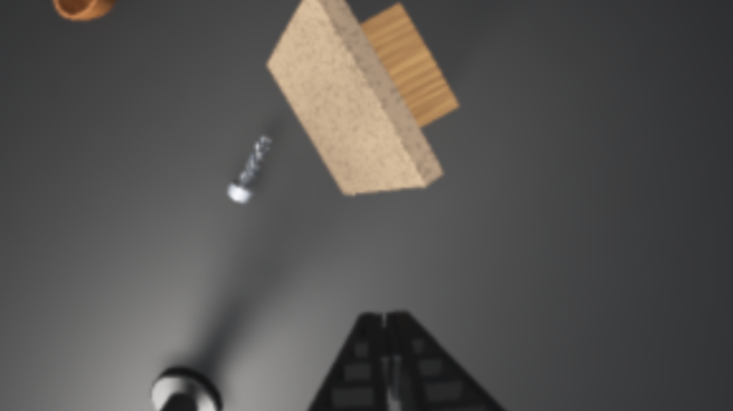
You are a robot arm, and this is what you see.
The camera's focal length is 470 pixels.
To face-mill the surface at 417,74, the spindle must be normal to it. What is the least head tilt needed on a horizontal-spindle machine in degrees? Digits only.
90
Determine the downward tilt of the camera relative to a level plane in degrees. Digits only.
76
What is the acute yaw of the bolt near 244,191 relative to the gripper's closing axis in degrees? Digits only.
59
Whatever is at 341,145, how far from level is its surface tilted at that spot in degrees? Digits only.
62
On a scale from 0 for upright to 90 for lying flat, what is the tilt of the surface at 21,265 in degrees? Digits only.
90
